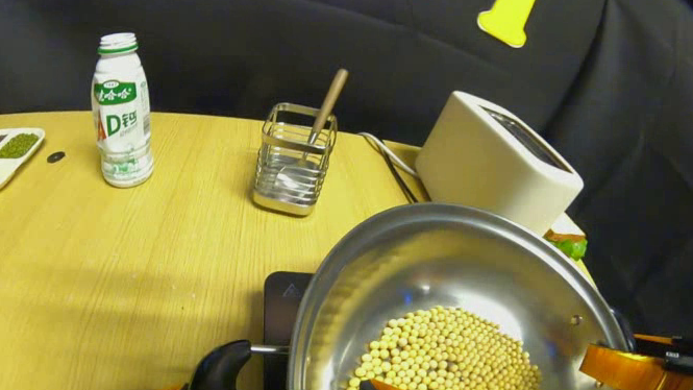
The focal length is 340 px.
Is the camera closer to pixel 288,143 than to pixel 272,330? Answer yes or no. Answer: No
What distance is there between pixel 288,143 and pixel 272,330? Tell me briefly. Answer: Taking depth into account, pixel 288,143 and pixel 272,330 are 224 mm apart.
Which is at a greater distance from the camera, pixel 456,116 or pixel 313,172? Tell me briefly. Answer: Of pixel 456,116 and pixel 313,172, the one with the larger depth is pixel 456,116.
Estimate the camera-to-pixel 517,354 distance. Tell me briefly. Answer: Looking through the camera, pixel 517,354 is about 229 mm away.
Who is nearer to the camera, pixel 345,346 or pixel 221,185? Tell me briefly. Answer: Of pixel 345,346 and pixel 221,185, nearest the camera position is pixel 345,346.
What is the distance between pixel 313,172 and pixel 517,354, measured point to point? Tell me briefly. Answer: distance from pixel 313,172 to pixel 517,354 is roughly 296 mm
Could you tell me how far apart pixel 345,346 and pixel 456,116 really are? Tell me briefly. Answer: A string stretched from pixel 345,346 to pixel 456,116 would measure 370 mm.
